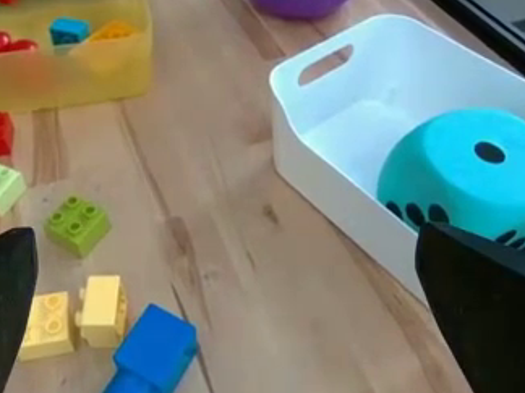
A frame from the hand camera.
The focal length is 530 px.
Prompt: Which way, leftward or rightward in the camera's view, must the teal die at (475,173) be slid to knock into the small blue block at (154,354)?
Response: Leftward.

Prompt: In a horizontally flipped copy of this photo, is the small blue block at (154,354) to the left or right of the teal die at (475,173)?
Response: Right.

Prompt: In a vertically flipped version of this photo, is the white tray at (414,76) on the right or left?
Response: Right.

